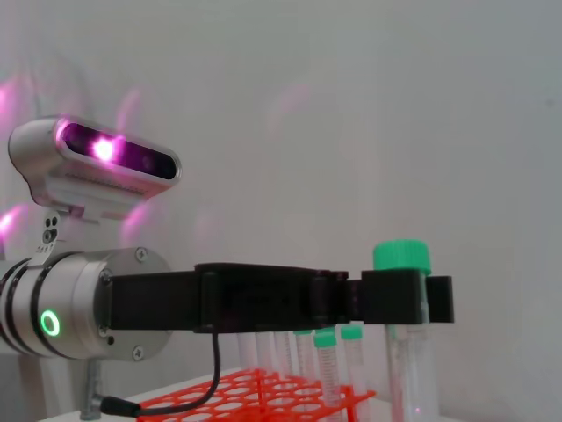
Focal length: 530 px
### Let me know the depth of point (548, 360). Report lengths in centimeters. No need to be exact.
52

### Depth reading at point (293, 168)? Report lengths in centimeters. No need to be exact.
77

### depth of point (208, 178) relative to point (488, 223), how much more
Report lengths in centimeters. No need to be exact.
38

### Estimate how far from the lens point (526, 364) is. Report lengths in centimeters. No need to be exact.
54

